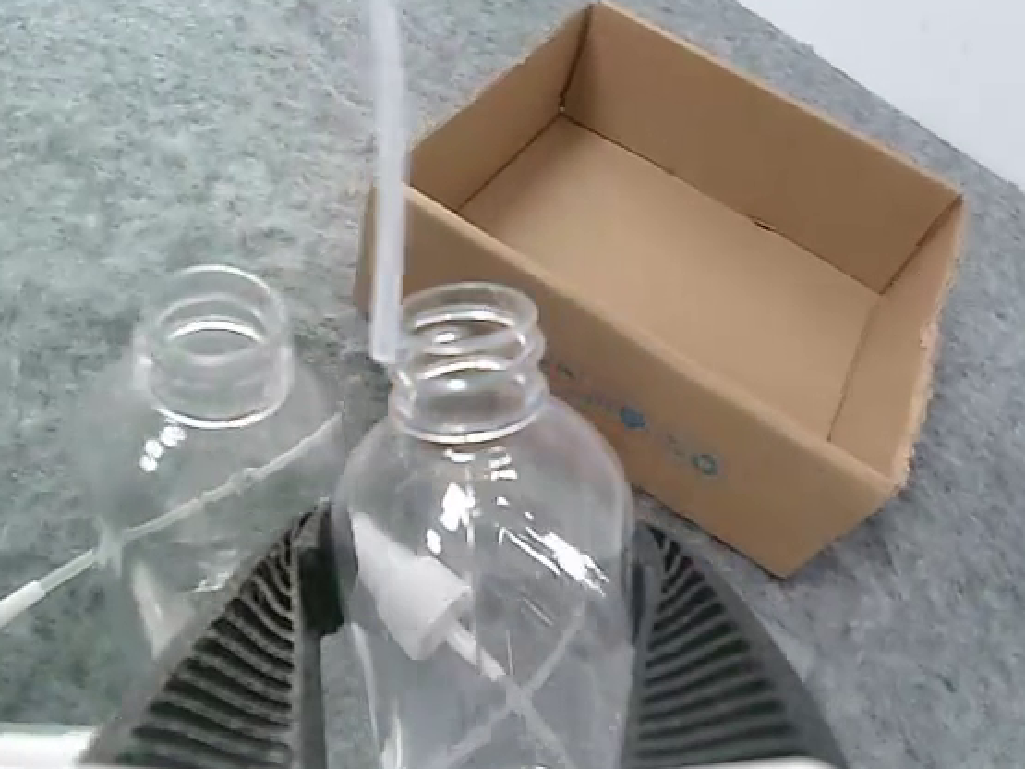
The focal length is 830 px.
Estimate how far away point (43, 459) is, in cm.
20.9
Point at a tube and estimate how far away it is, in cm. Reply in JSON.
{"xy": [381, 122], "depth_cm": 31.2}
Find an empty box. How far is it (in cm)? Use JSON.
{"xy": [654, 418], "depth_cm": 21.6}
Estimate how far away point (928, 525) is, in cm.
26.3
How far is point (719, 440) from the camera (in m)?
0.212
